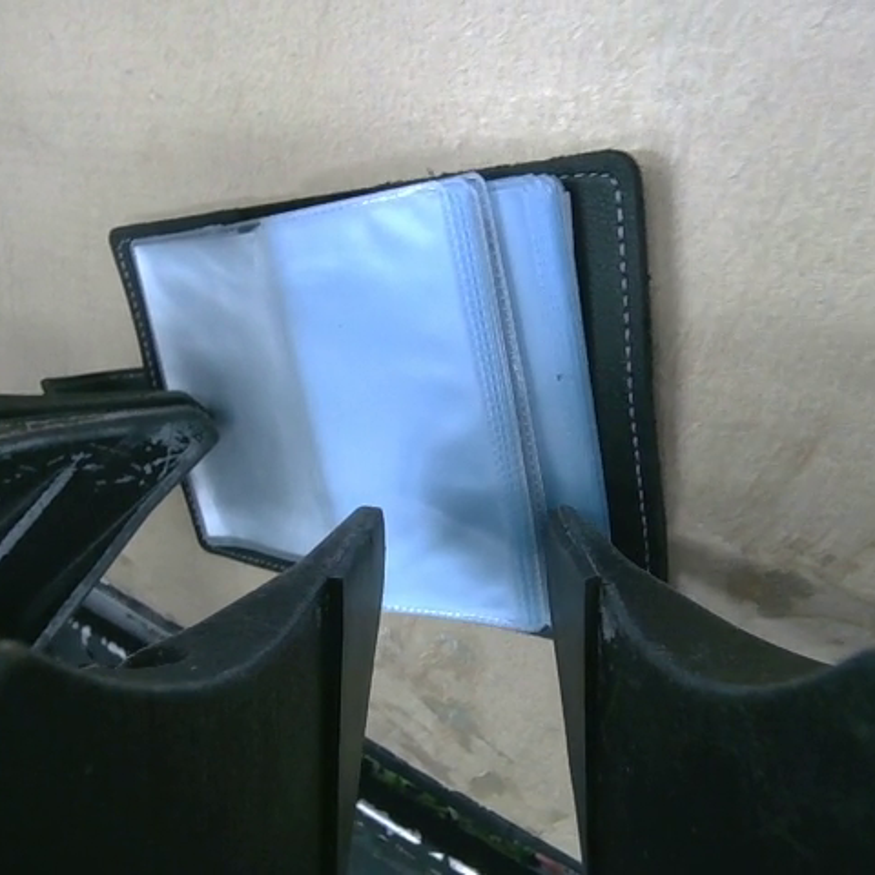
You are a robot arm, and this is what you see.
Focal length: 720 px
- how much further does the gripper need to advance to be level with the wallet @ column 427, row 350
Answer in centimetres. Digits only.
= 2.6
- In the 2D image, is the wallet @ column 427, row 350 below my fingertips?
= no
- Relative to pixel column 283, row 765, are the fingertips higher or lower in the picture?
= higher
